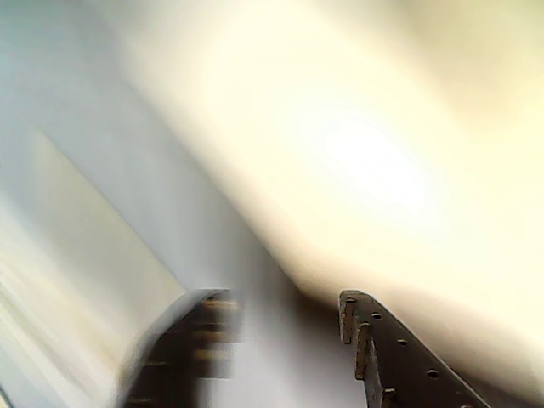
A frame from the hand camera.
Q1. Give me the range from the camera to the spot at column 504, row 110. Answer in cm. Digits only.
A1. 13.1

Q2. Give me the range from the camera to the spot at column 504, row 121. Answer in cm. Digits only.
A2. 13.3

